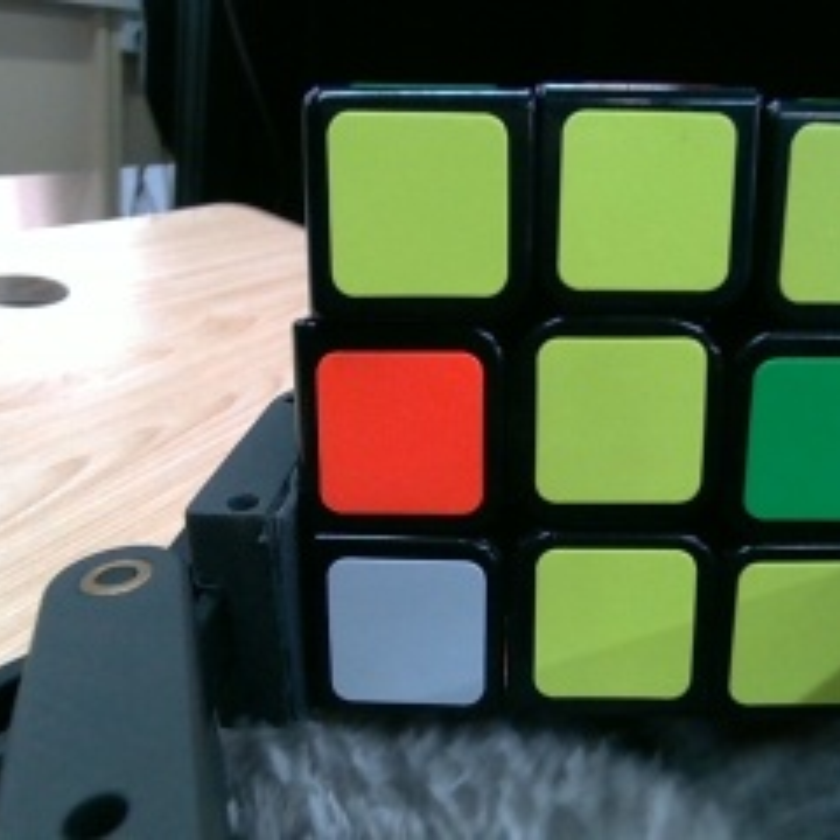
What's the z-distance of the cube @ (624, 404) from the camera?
Roughly 3 in.
